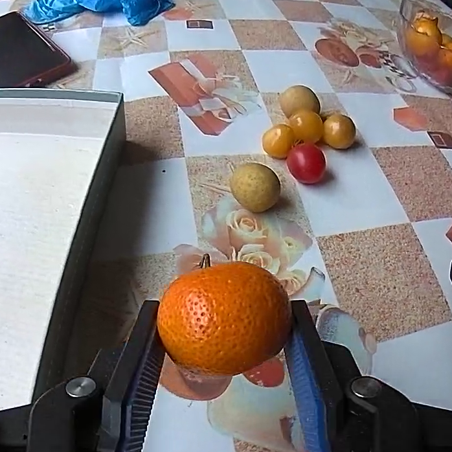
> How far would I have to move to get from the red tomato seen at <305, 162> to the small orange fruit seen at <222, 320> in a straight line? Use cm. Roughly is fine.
15 cm
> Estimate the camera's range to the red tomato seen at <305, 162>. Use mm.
226 mm
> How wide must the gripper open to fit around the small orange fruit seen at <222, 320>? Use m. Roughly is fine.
0.04 m
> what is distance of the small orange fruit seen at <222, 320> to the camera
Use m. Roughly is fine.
0.10 m
